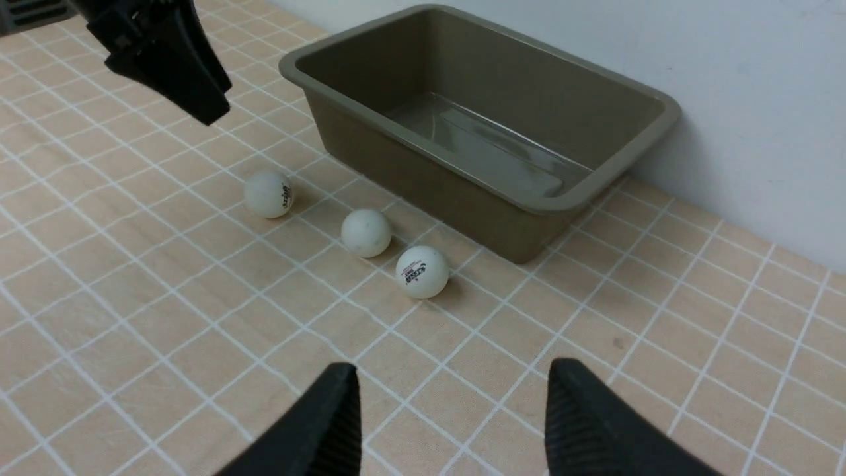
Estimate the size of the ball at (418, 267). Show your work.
Physical size ≈ 4.0 cm
Opposite edges: (403, 252), (441, 290)
Size in pixels = √((441 - 403)² + (290 - 252)²) = 54 px
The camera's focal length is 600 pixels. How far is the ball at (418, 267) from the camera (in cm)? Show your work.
Depth = focal length · physical size / size in pixels = 600 · 4.0 / 54 = 44.4 cm
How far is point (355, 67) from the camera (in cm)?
58.9
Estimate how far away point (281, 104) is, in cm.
66.3
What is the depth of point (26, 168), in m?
0.550
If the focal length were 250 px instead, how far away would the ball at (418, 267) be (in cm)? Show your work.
Depth = focal length · physical size / size in pixels = 250 · 4.0 / 54 = 18.5 cm
